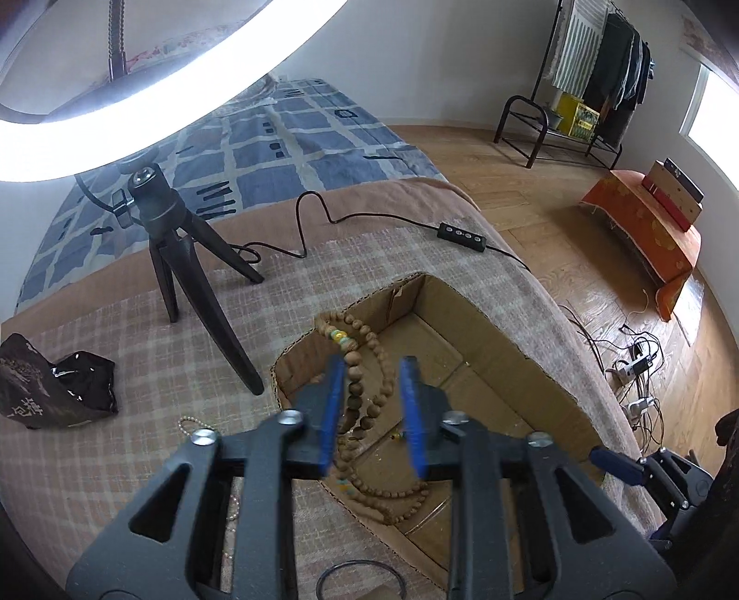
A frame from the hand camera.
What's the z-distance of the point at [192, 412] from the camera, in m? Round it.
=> About 0.21m.
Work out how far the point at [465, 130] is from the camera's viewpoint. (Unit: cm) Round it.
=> About 158cm.
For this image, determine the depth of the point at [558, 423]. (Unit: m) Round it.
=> About 0.20m.
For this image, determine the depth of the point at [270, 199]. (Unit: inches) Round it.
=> About 16in.
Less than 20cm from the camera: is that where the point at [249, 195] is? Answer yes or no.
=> No.
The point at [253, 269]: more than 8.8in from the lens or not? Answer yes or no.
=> Yes.
